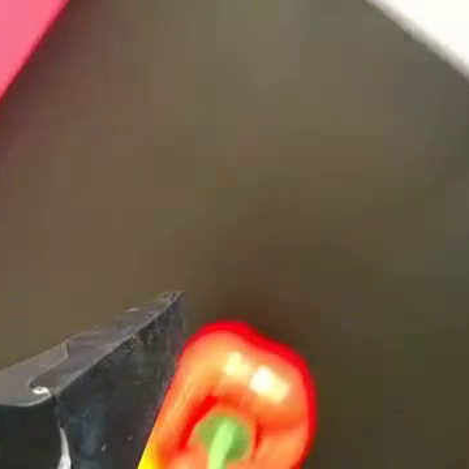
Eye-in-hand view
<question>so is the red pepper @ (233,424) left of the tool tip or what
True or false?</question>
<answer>True.</answer>
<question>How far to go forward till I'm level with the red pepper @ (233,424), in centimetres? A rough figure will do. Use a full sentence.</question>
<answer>Counting only the direction the gripper points, the red pepper @ (233,424) is ahead of the jaw tips by 7 cm.</answer>
